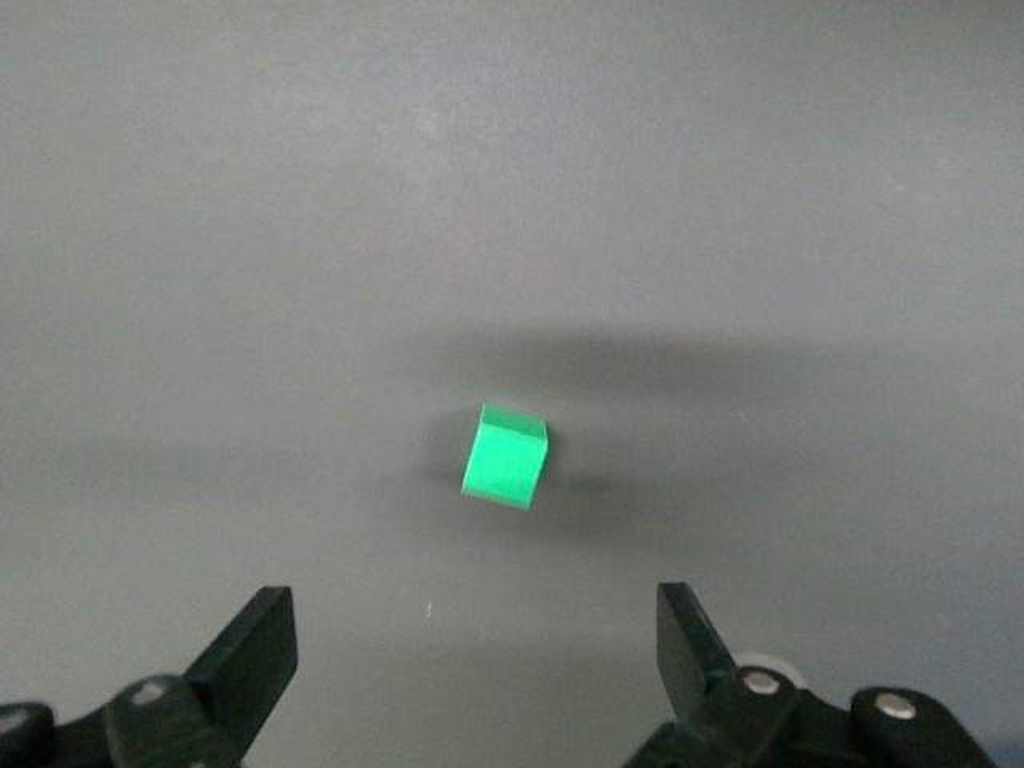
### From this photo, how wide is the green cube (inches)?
1.4 inches.

